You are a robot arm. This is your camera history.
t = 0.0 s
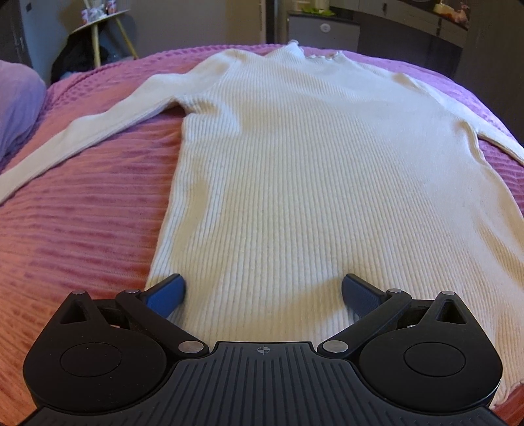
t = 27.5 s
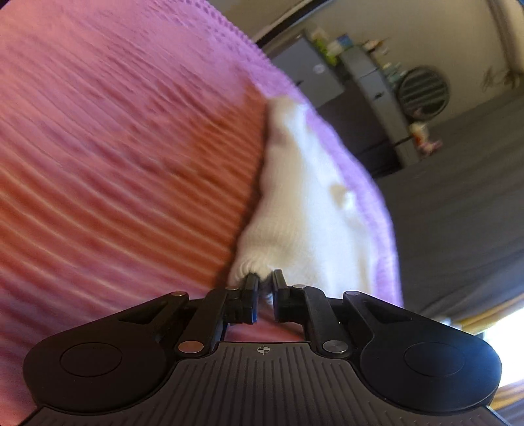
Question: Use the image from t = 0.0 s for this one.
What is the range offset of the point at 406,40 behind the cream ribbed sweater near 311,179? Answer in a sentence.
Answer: My estimate is 93.0 cm.

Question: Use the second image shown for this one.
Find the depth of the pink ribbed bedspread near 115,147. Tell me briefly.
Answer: Somewhere near 12.3 cm.

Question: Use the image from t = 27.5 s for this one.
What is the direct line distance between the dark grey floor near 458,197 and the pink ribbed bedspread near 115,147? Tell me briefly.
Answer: Roughly 156.0 cm in a straight line.

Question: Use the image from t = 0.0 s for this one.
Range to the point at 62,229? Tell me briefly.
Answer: Estimated at 16.7 cm.

